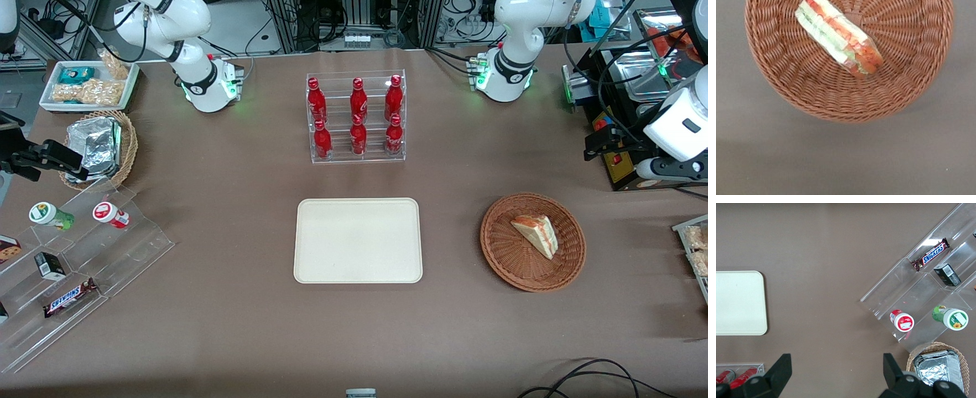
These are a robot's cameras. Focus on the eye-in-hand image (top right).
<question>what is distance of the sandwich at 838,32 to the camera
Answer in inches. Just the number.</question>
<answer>18.5</answer>
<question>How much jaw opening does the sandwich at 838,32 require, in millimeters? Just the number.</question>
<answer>49</answer>
